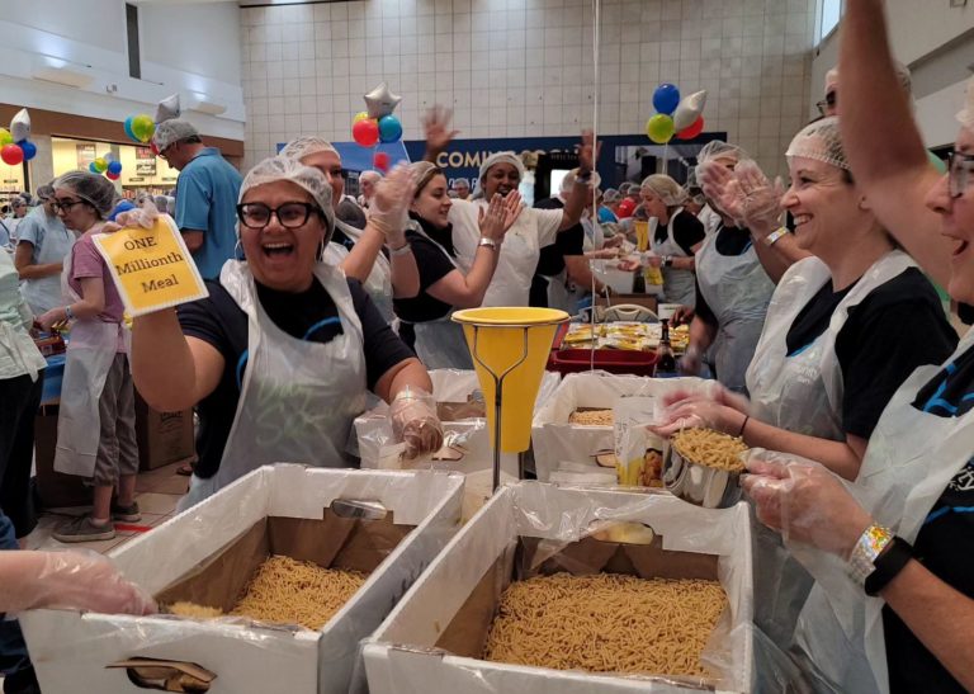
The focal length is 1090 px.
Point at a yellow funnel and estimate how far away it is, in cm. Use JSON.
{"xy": [510, 363], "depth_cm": 199.2}
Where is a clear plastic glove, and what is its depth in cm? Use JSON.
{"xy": [84, 585], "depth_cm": 157.1}
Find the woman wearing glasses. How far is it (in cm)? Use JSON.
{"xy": [93, 367], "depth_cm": 439.4}
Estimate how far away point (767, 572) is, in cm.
206.4
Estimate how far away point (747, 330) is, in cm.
385.8
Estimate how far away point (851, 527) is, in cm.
152.7
